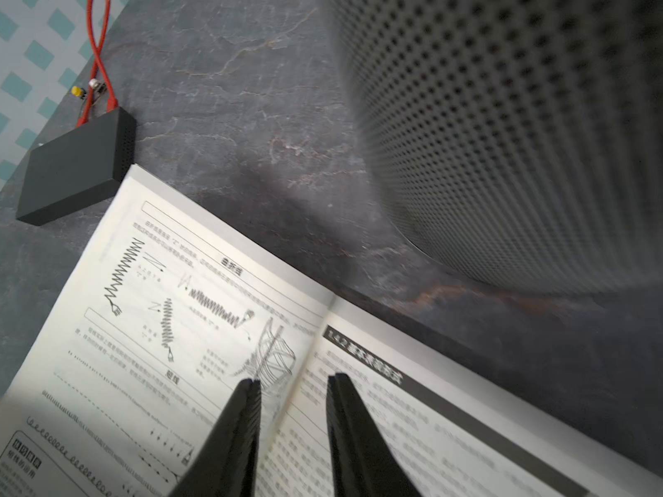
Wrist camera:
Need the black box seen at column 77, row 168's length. around 6.4 inches
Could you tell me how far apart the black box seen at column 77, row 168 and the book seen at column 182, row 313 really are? around 10.7 inches
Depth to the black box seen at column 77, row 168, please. around 13.1 inches
